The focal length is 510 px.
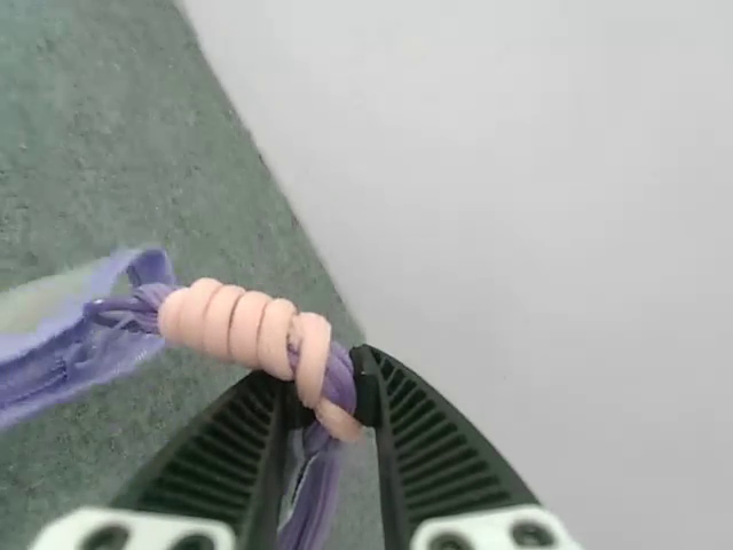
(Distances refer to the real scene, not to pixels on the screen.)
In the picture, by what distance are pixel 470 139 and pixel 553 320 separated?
15.3 centimetres

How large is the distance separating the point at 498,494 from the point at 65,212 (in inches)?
14.06

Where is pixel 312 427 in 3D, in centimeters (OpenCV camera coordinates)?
(-1.5, 3.3, 11.4)

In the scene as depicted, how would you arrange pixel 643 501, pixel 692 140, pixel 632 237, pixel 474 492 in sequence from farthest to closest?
pixel 643 501
pixel 632 237
pixel 692 140
pixel 474 492

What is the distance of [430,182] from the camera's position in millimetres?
406

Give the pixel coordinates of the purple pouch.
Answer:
(50, 345)

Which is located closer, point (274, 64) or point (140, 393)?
point (140, 393)

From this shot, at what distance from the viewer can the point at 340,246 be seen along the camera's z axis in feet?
1.588

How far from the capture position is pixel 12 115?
339mm

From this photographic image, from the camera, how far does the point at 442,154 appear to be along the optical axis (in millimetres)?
389

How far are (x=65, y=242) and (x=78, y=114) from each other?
9.9 centimetres

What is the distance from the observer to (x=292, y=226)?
488mm

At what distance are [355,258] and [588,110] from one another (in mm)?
236

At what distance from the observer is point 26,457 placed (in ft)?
0.961

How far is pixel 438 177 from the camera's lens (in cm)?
39.9

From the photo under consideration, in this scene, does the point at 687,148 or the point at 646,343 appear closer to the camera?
the point at 687,148

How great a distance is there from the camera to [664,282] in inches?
13.50

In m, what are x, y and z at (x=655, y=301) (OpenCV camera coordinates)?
(0.188, 0.018, 0.352)
